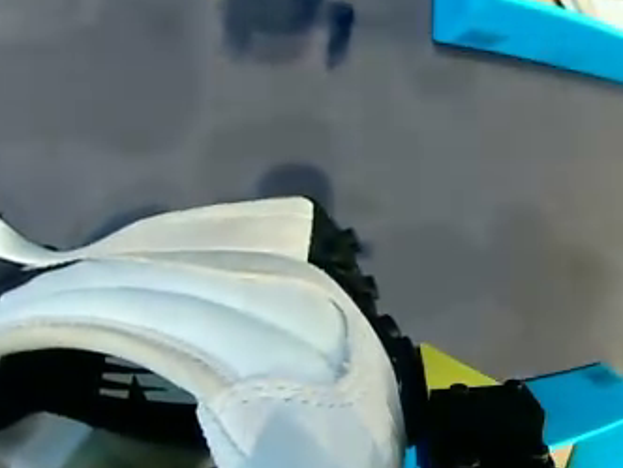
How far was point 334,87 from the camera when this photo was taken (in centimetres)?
37.2

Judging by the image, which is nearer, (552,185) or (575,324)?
(552,185)

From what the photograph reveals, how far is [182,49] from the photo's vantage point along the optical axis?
36.1 cm

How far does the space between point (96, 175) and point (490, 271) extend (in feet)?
1.476

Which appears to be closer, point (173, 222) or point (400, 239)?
point (173, 222)

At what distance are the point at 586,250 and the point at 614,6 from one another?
0.308m

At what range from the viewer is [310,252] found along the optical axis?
0.110 meters

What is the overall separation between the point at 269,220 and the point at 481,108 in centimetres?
34.7

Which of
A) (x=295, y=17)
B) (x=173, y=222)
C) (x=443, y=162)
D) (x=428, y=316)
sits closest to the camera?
(x=173, y=222)

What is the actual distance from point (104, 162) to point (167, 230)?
1.069 feet

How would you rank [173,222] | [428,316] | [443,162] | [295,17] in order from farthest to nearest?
[428,316], [443,162], [295,17], [173,222]

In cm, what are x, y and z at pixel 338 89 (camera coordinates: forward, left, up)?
(37.2, -2.4, 14.2)

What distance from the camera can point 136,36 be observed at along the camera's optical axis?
0.356 metres

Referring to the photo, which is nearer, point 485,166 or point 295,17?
point 295,17

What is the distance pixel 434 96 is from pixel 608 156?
256mm

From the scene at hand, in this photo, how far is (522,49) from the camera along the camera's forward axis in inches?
13.09

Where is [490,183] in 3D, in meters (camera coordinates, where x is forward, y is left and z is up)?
(0.394, -0.193, 0.054)

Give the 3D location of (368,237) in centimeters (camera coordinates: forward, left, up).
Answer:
(40.1, -5.8, -0.4)

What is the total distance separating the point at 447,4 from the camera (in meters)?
0.319

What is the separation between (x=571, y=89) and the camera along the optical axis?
14.73 inches

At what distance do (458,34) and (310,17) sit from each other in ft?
0.492

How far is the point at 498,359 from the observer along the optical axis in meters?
0.436

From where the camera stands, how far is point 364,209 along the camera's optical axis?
39.6 centimetres
